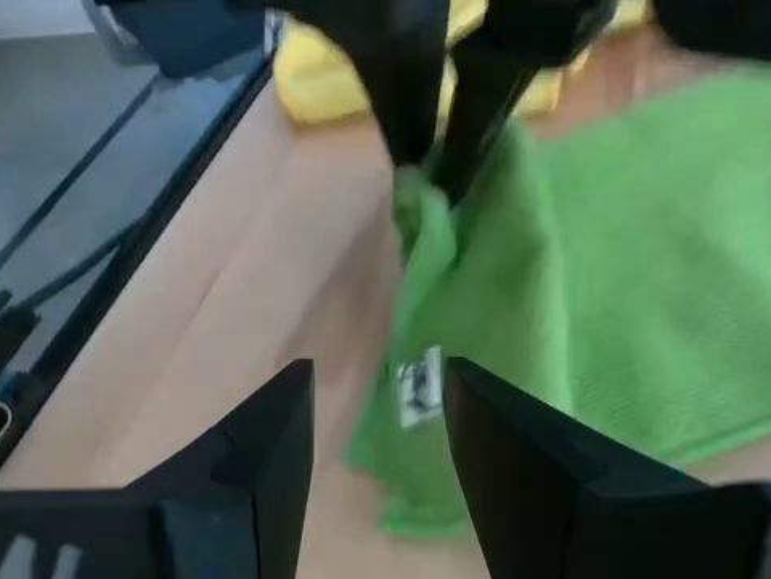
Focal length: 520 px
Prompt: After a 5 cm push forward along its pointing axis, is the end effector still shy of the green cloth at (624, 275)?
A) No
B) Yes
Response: B) Yes

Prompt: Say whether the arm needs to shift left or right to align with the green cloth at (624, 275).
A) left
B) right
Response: B) right

